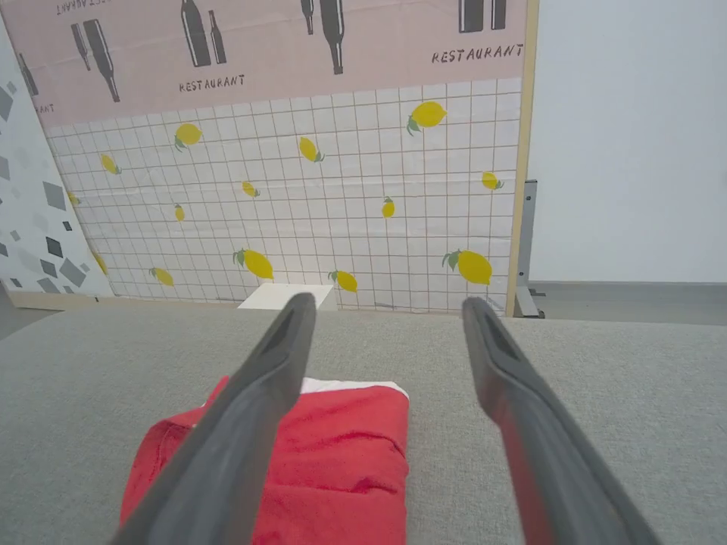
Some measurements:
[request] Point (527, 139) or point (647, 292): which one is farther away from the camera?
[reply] point (647, 292)
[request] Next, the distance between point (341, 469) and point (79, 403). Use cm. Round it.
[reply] 29 cm
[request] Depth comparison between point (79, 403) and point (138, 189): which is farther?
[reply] point (138, 189)
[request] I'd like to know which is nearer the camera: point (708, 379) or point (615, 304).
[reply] point (708, 379)
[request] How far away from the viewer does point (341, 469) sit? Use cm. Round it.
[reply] 22 cm
